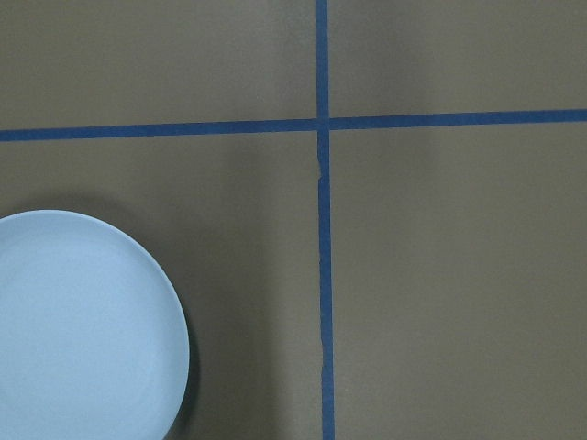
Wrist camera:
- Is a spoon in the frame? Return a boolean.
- False
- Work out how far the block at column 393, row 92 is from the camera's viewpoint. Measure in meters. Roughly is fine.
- I don't see the block anywhere in the frame.
